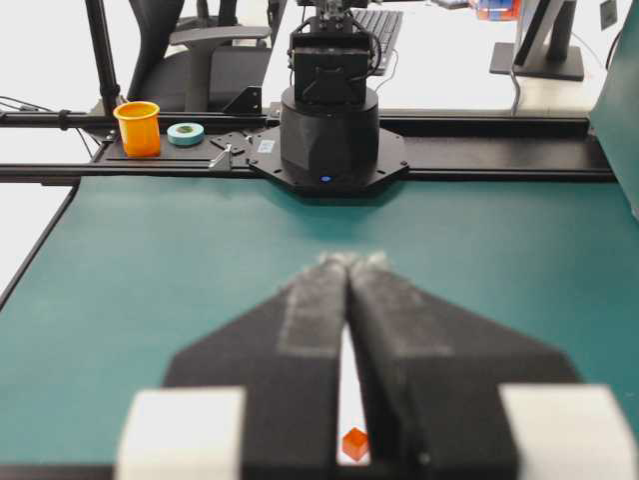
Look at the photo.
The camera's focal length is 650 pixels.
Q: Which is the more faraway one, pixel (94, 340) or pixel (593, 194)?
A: The more distant is pixel (593, 194).
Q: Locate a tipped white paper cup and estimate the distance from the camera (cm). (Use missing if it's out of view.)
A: missing
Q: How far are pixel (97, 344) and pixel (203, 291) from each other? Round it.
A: It comes to 11 cm.
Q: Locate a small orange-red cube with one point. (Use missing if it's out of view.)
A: (354, 443)
